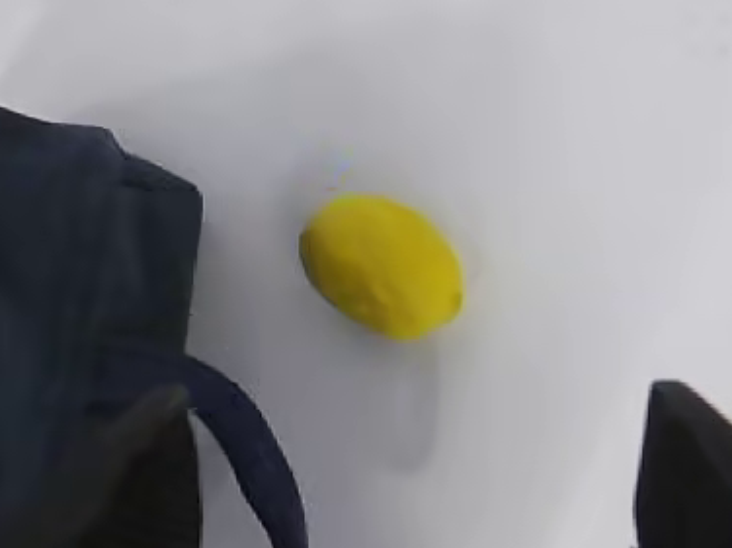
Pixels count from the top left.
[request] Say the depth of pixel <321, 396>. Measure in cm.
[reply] 40.9 centimetres
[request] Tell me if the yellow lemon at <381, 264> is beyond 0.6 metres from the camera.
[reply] no
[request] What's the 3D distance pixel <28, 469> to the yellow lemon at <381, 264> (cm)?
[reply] 19.4 centimetres
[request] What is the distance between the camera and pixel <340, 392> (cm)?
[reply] 40.9 centimetres
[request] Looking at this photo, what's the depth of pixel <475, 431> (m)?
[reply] 0.400 metres
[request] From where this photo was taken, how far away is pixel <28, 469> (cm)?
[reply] 22.1 centimetres
